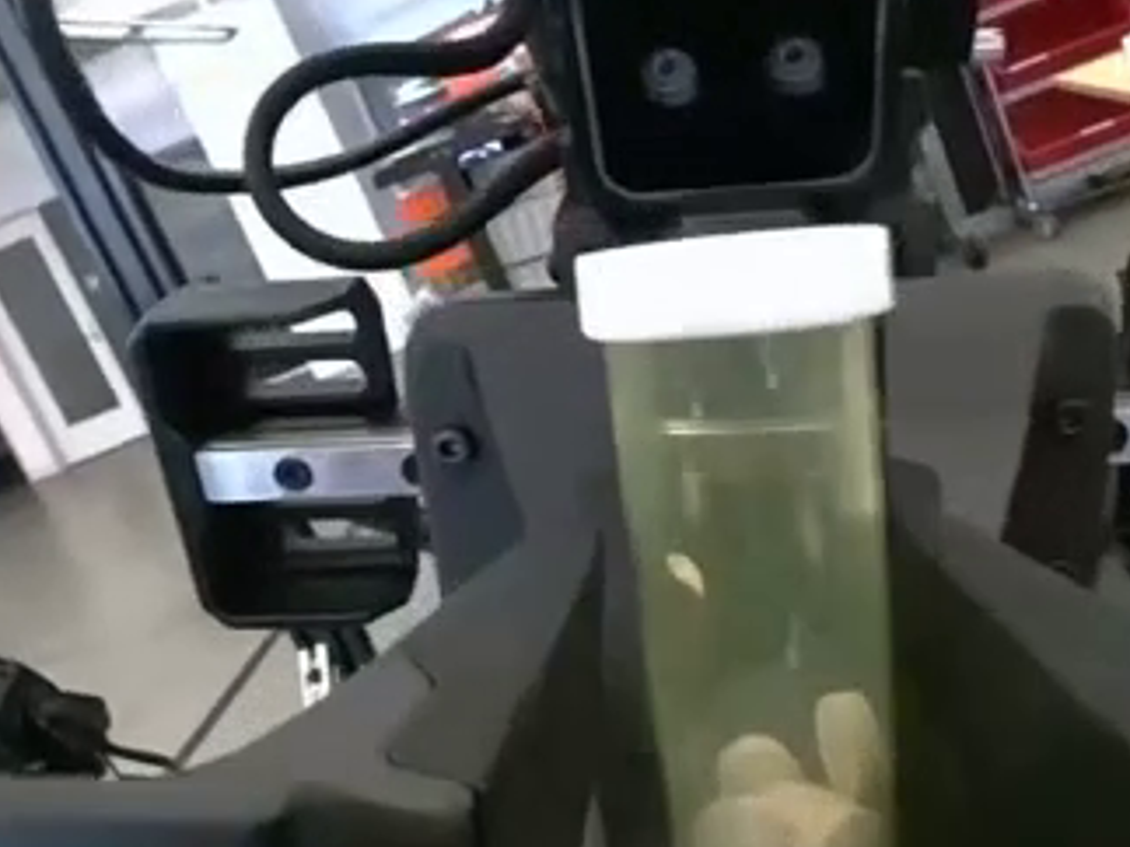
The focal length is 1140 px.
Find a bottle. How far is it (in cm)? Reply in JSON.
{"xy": [732, 316], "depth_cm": 8.5}
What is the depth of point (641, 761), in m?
0.10
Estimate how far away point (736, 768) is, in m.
0.10
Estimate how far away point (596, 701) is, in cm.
9.4
